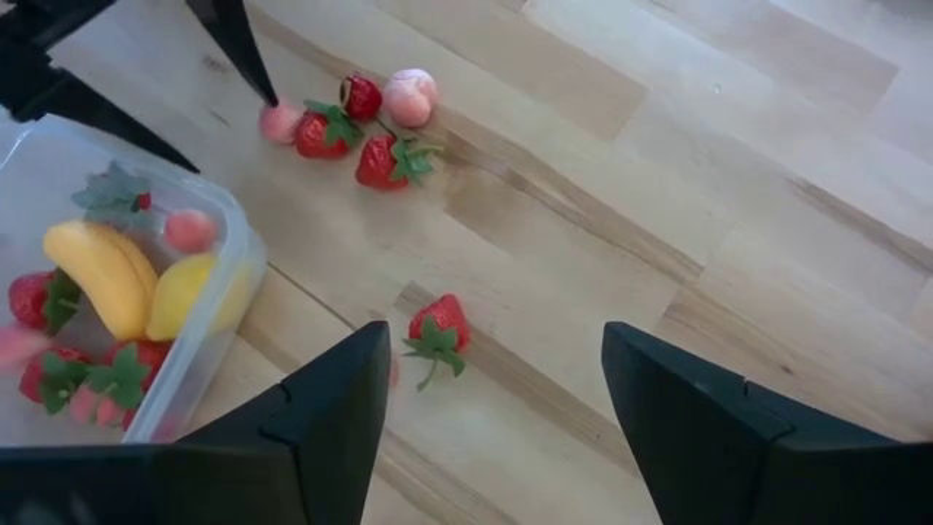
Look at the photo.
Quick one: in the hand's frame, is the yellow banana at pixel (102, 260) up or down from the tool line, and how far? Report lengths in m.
The gripper should go 0.036 m down.
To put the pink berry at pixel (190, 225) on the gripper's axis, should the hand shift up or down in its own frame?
Go down.
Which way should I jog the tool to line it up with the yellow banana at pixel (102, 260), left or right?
That's left.
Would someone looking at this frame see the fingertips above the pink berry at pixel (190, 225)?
No.
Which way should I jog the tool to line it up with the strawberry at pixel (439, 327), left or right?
That's left.
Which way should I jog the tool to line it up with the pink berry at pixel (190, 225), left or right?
That's left.
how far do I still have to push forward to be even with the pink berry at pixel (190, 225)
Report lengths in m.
0.171 m from the fingertips.
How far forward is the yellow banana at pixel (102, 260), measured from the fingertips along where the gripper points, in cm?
Around 15.1 cm to go.
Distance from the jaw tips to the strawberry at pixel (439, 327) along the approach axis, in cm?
Roughly 11.8 cm ahead of the tips.
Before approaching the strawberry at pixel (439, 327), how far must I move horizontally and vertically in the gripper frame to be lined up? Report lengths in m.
It's 0.023 m left and 0.059 m down.
